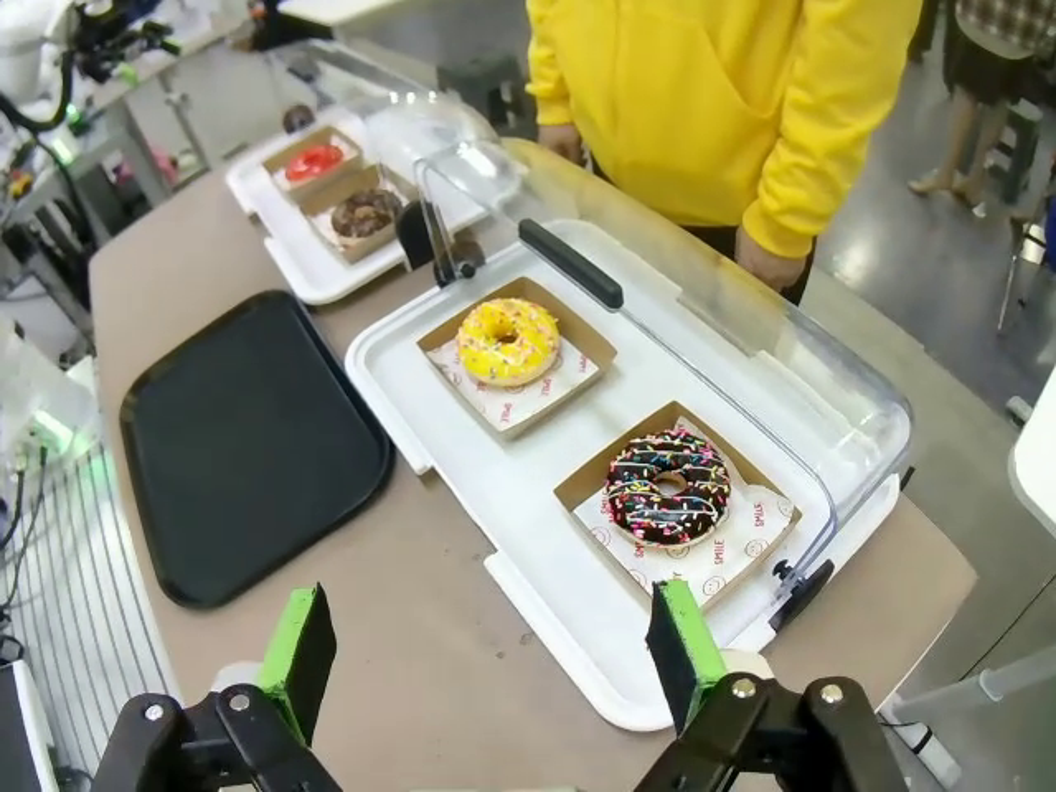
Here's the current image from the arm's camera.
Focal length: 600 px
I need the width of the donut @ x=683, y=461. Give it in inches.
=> 3.6 inches
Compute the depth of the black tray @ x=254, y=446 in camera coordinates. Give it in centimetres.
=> 55.2 centimetres
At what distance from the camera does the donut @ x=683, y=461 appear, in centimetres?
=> 43.2 centimetres
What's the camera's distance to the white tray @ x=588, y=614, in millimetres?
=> 416 millimetres
